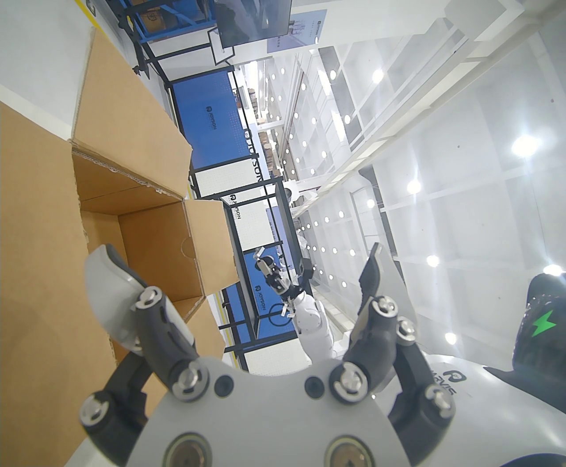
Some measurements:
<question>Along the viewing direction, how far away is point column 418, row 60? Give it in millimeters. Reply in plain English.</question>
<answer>From the viewpoint of this photo, point column 418, row 60 is 3475 millimeters away.</answer>
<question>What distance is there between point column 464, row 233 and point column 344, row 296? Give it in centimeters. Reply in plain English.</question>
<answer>A string stretched from point column 464, row 233 to point column 344, row 296 would measure 333.7 centimeters.</answer>
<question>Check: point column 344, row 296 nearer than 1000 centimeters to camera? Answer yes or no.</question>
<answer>Yes</answer>
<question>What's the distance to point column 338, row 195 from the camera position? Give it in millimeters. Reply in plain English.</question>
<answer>From where the picture was taken, point column 338, row 195 is about 6409 millimeters away.</answer>
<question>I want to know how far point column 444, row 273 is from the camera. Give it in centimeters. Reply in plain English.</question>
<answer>The z-distance from the camera to point column 444, row 273 is 402.8 centimeters.</answer>
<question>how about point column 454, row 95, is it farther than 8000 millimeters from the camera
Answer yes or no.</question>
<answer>No</answer>
